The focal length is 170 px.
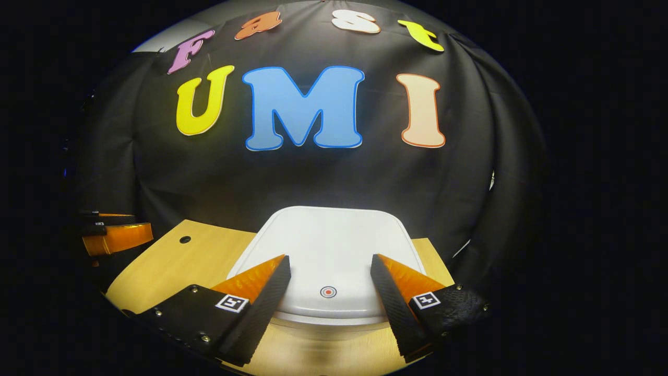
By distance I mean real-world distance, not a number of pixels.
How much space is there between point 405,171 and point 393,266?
0.416 m

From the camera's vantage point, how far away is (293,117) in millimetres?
404

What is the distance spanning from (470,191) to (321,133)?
0.598m

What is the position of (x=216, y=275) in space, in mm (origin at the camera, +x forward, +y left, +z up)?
(346, 330, -274)

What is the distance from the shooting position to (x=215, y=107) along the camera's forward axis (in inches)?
14.59

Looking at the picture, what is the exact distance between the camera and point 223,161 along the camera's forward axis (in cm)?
44.8

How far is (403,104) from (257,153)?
1.505 feet

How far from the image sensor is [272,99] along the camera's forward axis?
0.378m

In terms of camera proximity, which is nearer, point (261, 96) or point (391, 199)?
point (261, 96)

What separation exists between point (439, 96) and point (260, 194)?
69.0 centimetres

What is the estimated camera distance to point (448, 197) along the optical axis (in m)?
0.506

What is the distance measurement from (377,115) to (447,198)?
0.416 meters

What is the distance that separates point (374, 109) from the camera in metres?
0.401

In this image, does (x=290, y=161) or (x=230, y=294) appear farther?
(x=290, y=161)

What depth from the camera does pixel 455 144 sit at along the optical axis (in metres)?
0.429

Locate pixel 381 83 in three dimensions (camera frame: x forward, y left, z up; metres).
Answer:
(0.366, -0.146, 0.351)

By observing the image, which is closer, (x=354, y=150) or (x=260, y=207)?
(x=354, y=150)

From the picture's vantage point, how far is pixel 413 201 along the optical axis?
1.704 feet

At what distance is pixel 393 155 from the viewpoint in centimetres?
45.6

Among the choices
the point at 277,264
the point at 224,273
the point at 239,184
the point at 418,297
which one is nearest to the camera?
the point at 418,297

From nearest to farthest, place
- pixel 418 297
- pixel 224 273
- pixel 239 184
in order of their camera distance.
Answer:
1. pixel 418 297
2. pixel 224 273
3. pixel 239 184

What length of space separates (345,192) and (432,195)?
0.310 metres

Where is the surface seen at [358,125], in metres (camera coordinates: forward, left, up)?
(0.419, -0.077, 0.206)
